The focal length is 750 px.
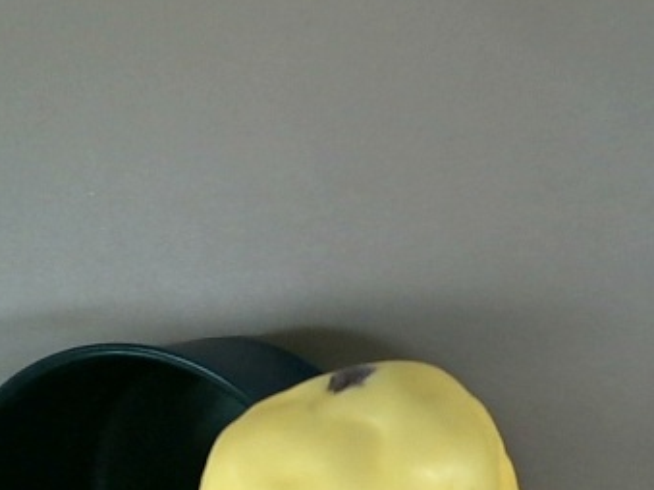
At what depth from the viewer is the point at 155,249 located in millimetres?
362

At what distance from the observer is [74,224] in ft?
1.24

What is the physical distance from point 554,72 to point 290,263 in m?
0.14

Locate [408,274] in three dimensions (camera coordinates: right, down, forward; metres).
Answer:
(0.035, 0.013, 0.317)

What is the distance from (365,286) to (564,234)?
87mm

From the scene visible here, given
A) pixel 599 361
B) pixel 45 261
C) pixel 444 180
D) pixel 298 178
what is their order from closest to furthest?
1. pixel 599 361
2. pixel 444 180
3. pixel 298 178
4. pixel 45 261

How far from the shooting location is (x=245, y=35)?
1.139 ft

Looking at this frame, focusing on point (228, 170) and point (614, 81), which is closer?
point (614, 81)

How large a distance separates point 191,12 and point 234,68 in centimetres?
3.3

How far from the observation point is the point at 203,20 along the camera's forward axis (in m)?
0.35

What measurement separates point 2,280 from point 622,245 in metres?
0.30

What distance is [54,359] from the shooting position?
0.886 feet

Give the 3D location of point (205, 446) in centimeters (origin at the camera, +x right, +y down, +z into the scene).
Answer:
(-5.5, 9.3, 34.6)

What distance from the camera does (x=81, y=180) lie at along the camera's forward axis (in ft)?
1.24

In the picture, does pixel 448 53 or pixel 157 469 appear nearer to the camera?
pixel 448 53

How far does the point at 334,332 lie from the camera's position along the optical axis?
0.33 meters

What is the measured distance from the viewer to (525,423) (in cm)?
29.8

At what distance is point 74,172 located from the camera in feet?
1.24

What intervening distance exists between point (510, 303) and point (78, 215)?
210mm

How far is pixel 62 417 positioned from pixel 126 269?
2.99 inches

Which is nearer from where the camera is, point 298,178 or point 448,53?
point 448,53

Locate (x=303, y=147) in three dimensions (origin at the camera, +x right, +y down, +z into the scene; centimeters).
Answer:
(-0.9, -4.2, 33.6)

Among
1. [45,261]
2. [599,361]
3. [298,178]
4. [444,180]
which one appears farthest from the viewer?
[45,261]
